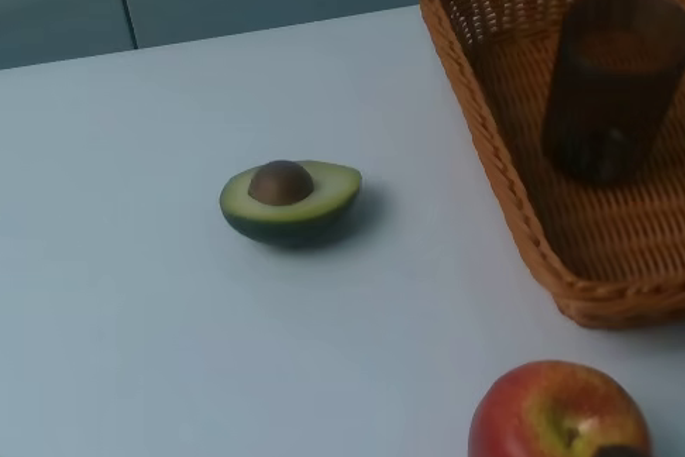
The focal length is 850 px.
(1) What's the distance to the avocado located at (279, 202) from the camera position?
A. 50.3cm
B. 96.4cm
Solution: A
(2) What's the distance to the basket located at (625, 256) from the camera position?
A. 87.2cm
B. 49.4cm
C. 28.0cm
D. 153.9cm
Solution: B
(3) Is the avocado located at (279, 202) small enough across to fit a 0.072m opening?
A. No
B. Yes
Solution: B
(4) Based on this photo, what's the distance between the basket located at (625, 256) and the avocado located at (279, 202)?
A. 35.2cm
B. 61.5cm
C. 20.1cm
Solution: C
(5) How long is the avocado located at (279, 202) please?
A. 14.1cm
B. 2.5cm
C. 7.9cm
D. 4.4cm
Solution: C
